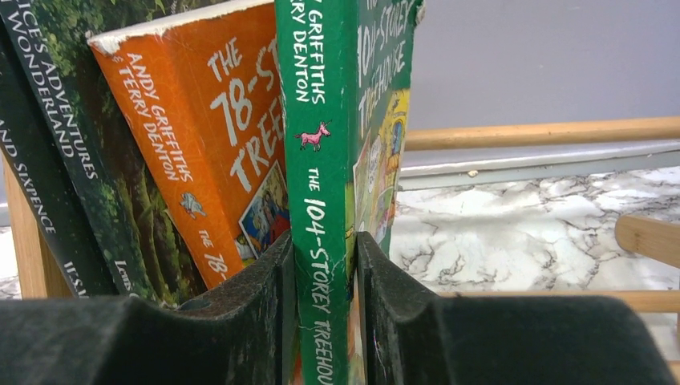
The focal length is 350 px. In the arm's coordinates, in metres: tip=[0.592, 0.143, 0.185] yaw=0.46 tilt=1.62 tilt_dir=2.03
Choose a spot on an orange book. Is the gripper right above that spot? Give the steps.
Orange book: pixel (188, 63)
Going straight down, the gripper lands at: (326, 237)
Gap right in the picture ≈ -0.026 m
Gap up in the picture ≈ 0.005 m
Picture right, in the arm's axes = (cos(yaw), sin(yaw)) = (cos(0.46), sin(0.46)) = (0.896, 0.444)
Picture up, in the arm's axes = (-sin(yaw), cos(yaw)) = (-0.444, 0.896)
Move = gap right × picture right + gap up × picture up = -0.026 × (0.896, 0.444) + 0.005 × (-0.444, 0.896) = (-0.026, -0.007) m
Goal = tip + move = (0.592, 0.143) + (-0.026, -0.007) = (0.566, 0.136) m
Length of the move = √((-0.026)² + (-0.007)²) = 0.027 m
Lined up (within 0.02 m)? 0.027 ≥ 0.02, so no
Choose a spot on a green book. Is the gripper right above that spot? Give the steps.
Green book: pixel (346, 39)
Going straight down, the gripper lands at: (326, 237)
Gap right in the picture ≈ 0.018 m
Gap up in the picture ≈ 0.008 m
Picture right, in the arm's axes = (cos(yaw), sin(yaw)) = (cos(0.46), sin(0.46)) = (0.896, 0.444)
Picture up, in the arm's axes = (-sin(yaw), cos(yaw)) = (-0.444, 0.896)
Move = gap right × picture right + gap up × picture up = 0.018 × (0.896, 0.444) + 0.008 × (-0.444, 0.896) = (0.013, 0.015) m
Goal = tip + move = (0.592, 0.143) + (0.013, 0.015) = (0.605, 0.158) m
Length of the move = √(0.013² + 0.015²) = 0.01985 m
Lined up (within 0.02 m)? 0.01985 < 0.02, so yes
